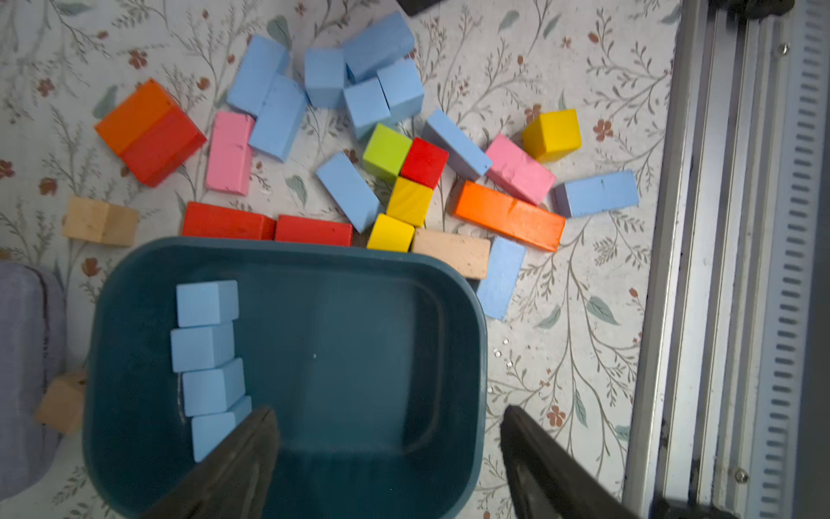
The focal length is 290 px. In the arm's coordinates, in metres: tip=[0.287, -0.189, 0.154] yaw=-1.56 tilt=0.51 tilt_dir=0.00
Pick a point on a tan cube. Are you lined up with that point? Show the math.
Tan cube: at (99, 222)
Going straight down, the gripper lands at: (394, 330)
Gap right in the image ≈ -0.209 m
Gap up in the image ≈ 0.080 m
Image right, in the arm's axes = (cos(yaw), sin(yaw)) = (cos(-1.56), sin(-1.56)) = (0.011, -1.000)
Image up, in the arm's axes = (-sin(yaw), cos(yaw)) = (1.000, 0.011)
Move = gap right × image right + gap up × image up = -0.209 × (0.011, -1.000) + 0.080 × (1.000, 0.011) = (0.078, 0.210) m
New position = tip + move = (0.287, -0.189) + (0.078, 0.210) = (0.365, 0.021) m
Length of the move = √(0.078² + 0.210²) = 0.224 m
Lined up (within 0.02 m)? 0.224 ≥ 0.02, so no
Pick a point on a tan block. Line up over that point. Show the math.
Tan block: at (462, 251)
Going straight down, the gripper lands at: (394, 330)
Gap right in the image ≈ 0.051 m
Gap up in the image ≈ 0.059 m
Image right, in the arm's axes = (cos(yaw), sin(yaw)) = (cos(-1.56), sin(-1.56)) = (0.011, -1.000)
Image up, in the arm's axes = (-sin(yaw), cos(yaw)) = (1.000, 0.011)
Move = gap right × image right + gap up × image up = 0.051 × (0.011, -1.000) + 0.059 × (1.000, 0.011) = (0.060, -0.050) m
New position = tip + move = (0.287, -0.189) + (0.060, -0.050) = (0.347, -0.239) m
Length of the move = √(0.060² + (-0.050)²) = 0.078 m
Lined up to begin with (within 0.02 m)? 0.078 ≥ 0.02, so no
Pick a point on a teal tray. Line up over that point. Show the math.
Teal tray: at (361, 332)
Going straight down, the gripper lands at: (394, 330)
Gap right in the image ≈ -0.026 m
Gap up in the image ≈ -0.001 m
Image right, in the arm's axes = (cos(yaw), sin(yaw)) = (cos(-1.56), sin(-1.56)) = (0.011, -1.000)
Image up, in the arm's axes = (-sin(yaw), cos(yaw)) = (1.000, 0.011)
Move = gap right × image right + gap up × image up = -0.026 × (0.011, -1.000) + (-0.001) × (1.000, 0.011) = (-0.001, 0.026) m
New position = tip + move = (0.287, -0.189) + (-0.001, 0.026) = (0.286, -0.163) m
Length of the move = √((-0.001)² + 0.026²) = 0.026 m
Lined up to begin with (within 0.02 m)? 0.026 ≥ 0.02, so no
